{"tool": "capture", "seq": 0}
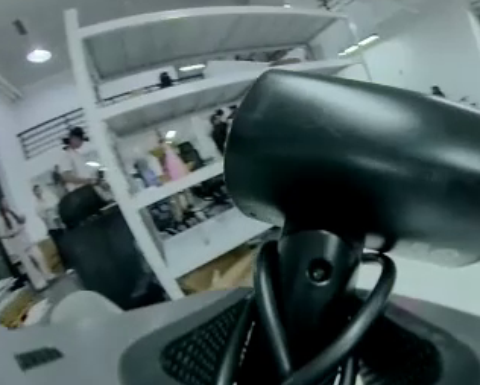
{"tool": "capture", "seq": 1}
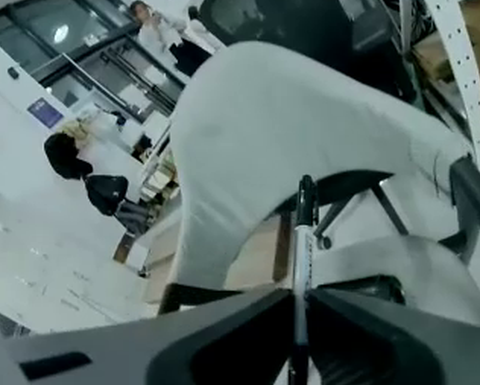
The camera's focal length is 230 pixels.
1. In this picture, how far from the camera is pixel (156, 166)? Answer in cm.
226.4 centimeters
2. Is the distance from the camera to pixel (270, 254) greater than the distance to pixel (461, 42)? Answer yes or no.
yes
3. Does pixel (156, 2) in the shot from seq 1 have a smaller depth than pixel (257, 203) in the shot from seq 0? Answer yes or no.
no
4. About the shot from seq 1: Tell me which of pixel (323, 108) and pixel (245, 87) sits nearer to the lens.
pixel (323, 108)
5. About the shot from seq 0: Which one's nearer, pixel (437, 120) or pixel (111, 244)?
pixel (437, 120)
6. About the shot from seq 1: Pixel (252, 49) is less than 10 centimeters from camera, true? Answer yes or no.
no
